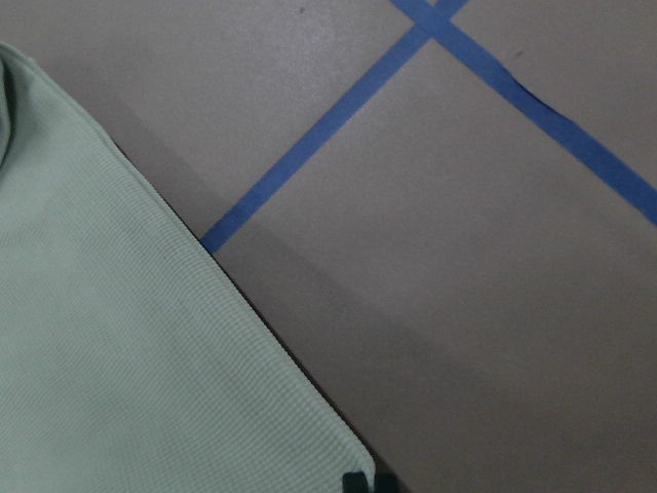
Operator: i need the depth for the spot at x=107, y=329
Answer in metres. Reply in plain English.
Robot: The z-distance from the camera to the spot at x=107, y=329 is 0.225 meters.
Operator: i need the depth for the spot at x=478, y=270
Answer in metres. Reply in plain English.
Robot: The z-distance from the camera to the spot at x=478, y=270 is 0.187 meters.
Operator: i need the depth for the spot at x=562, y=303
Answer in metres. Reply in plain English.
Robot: The z-distance from the camera to the spot at x=562, y=303 is 0.178 meters.
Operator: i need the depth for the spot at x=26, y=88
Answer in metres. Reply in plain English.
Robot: The z-distance from the camera to the spot at x=26, y=88 is 0.250 meters.
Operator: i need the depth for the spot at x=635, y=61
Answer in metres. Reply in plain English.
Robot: The z-distance from the camera to the spot at x=635, y=61 is 0.183 meters.
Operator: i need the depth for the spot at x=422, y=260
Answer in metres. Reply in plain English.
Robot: The z-distance from the camera to the spot at x=422, y=260 is 0.194 meters.
